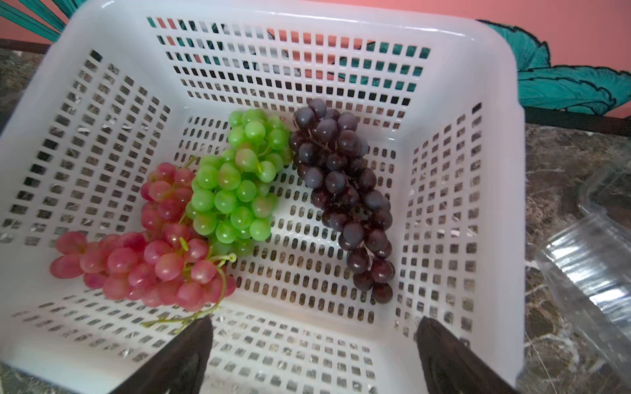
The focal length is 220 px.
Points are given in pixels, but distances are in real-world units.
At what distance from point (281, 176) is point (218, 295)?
125 millimetres

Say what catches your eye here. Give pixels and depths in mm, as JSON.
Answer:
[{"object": "white basket", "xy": [306, 17], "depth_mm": 168}]

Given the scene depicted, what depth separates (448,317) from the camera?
15.2cm

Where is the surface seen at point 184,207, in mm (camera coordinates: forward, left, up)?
(206, 119, -4)

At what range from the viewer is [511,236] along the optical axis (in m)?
0.126

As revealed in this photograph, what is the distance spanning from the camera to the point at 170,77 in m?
0.242

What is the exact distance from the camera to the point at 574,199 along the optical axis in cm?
22.4

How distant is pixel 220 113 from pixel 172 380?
0.260 meters

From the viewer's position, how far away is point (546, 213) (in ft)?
0.731

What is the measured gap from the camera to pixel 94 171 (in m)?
0.206

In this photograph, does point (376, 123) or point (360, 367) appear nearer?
point (360, 367)

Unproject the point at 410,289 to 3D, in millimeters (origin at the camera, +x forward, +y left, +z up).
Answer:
(194, -87, -71)

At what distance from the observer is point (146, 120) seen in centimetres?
24.0

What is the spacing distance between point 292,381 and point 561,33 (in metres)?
0.357

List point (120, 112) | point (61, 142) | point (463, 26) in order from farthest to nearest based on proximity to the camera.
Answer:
point (120, 112)
point (61, 142)
point (463, 26)

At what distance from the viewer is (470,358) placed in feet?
0.230

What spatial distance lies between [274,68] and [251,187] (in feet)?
0.363

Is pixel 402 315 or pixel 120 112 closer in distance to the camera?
pixel 402 315
